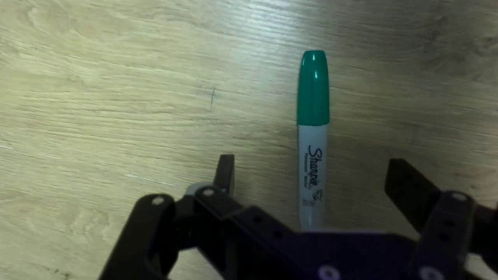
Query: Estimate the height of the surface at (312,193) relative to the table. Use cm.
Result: approximately 1.7cm
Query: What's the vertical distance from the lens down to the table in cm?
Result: approximately 21.9cm
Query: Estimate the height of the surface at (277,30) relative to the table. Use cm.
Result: approximately 0.0cm
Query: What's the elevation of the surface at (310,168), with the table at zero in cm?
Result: approximately 1.7cm
